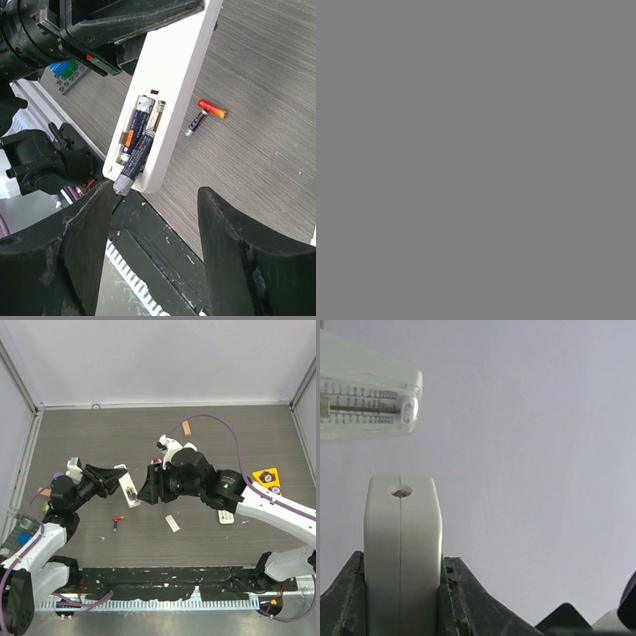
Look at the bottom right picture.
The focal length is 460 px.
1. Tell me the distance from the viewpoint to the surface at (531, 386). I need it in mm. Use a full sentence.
From the viewpoint of this photo, the surface at (531, 386) is 896 mm away.
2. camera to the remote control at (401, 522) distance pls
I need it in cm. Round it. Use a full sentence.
The z-distance from the camera to the remote control at (401, 522) is 11 cm.
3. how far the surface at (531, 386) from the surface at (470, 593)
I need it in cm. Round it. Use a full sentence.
The real-world distance between the surface at (531, 386) and the surface at (470, 593) is approximately 82 cm.
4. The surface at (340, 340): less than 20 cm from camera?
No.
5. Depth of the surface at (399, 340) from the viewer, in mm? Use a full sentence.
Measured from the camera, the surface at (399, 340) is 864 mm away.
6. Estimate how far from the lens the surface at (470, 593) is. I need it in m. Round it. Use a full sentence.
The depth of the surface at (470, 593) is 0.11 m.
